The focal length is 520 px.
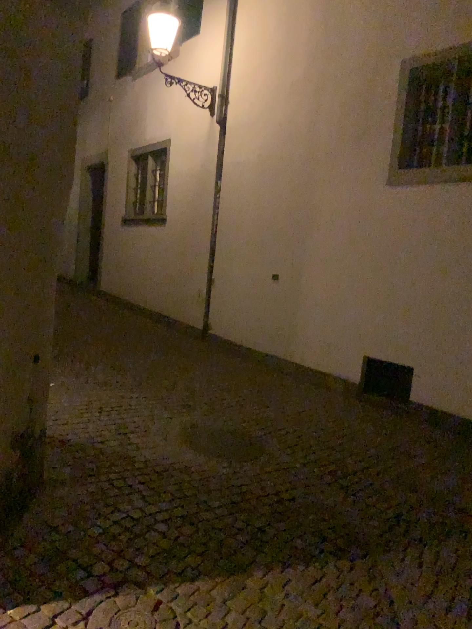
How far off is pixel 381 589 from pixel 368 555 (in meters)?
0.29

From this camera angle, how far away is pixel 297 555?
2.89 metres

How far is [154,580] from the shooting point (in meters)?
2.53

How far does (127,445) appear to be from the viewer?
4059 millimetres

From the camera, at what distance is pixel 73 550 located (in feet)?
8.73

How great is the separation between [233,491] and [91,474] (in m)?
0.96

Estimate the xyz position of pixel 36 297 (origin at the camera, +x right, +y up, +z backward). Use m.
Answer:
(-1.11, 0.06, -2.92)

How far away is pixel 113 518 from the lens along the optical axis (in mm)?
2998

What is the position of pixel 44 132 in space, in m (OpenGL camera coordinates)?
(-1.02, 0.93, -2.79)

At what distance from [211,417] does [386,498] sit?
181 cm

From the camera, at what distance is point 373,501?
3617 millimetres

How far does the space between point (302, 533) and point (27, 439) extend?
1.71 meters

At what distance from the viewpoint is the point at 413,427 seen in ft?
16.2

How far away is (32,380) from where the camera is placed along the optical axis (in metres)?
2.98

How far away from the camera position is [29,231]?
2.80m

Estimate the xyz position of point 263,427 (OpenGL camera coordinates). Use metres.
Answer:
(0.26, -1.10, -4.82)

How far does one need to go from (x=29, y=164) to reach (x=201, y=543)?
2.23m
